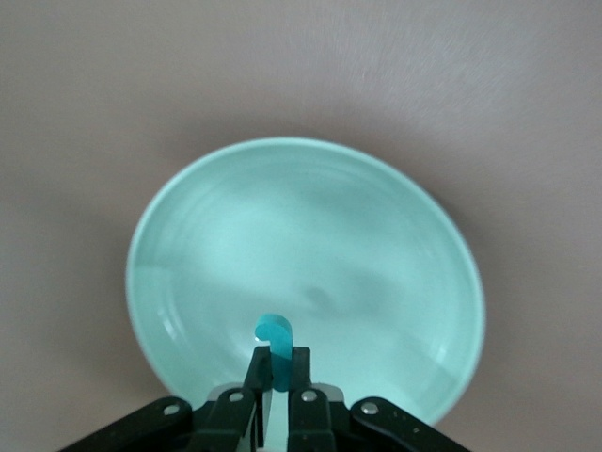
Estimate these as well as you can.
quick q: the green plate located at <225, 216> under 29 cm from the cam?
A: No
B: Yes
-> B
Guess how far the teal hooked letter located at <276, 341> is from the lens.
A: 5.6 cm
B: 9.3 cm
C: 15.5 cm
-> C
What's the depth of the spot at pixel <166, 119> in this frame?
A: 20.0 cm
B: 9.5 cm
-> A
